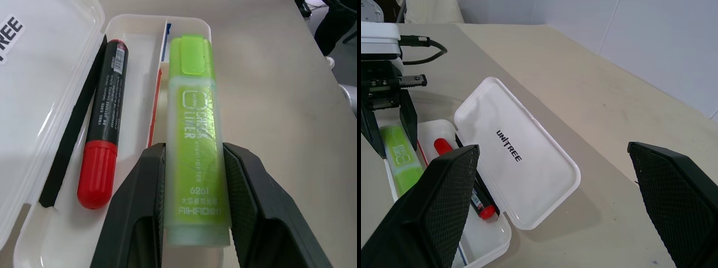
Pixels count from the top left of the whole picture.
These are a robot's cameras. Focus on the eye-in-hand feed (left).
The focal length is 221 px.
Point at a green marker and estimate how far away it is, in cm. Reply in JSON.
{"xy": [196, 139], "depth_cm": 9.1}
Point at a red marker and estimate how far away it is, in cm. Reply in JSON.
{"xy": [103, 151], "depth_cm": 11.7}
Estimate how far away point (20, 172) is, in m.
0.095
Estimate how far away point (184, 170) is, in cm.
8.5
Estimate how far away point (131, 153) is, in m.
0.131
